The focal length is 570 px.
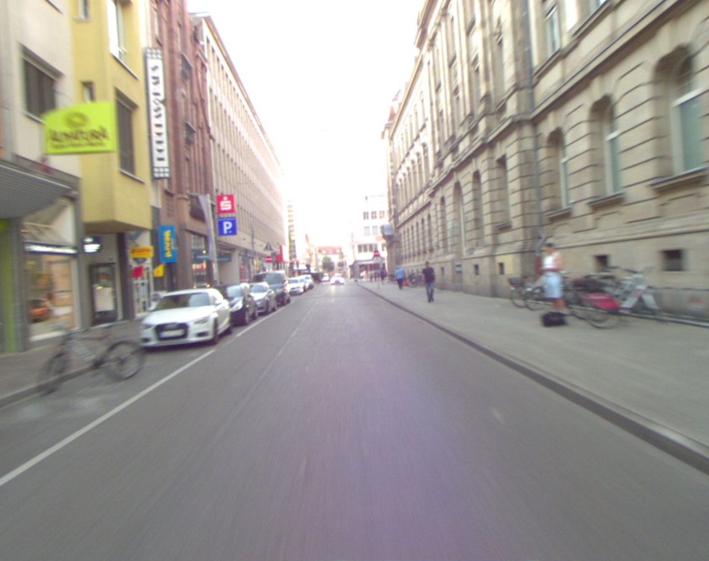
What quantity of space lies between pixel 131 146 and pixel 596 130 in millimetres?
15300

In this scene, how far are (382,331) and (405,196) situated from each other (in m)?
46.6

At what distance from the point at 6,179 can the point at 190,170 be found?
20416 millimetres

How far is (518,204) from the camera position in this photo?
2151 cm

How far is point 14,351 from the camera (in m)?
13.2

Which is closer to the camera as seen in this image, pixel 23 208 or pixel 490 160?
pixel 23 208

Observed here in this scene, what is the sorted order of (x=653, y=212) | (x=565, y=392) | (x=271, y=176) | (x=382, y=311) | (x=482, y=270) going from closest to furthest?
(x=565, y=392)
(x=653, y=212)
(x=382, y=311)
(x=482, y=270)
(x=271, y=176)

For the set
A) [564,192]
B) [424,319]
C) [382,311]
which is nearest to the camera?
[424,319]

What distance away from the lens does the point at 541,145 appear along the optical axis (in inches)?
810

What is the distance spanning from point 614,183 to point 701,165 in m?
3.34

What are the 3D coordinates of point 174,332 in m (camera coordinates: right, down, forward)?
(-4.19, 1.20, 13.13)

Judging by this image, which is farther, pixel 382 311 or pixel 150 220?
pixel 382 311

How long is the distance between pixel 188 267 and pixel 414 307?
39.3 ft

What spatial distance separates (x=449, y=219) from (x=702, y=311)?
76.2ft

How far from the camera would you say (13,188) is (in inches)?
454

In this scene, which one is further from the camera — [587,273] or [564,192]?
[564,192]

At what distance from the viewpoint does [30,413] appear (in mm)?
8099

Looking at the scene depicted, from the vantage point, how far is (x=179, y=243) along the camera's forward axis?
92.4 ft

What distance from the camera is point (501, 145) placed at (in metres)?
23.0

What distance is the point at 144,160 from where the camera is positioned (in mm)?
20521

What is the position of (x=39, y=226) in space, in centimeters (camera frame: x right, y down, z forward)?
(-918, -159, 1638)

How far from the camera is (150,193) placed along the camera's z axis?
2085cm

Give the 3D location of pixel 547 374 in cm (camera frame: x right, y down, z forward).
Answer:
(275, 133, 824)
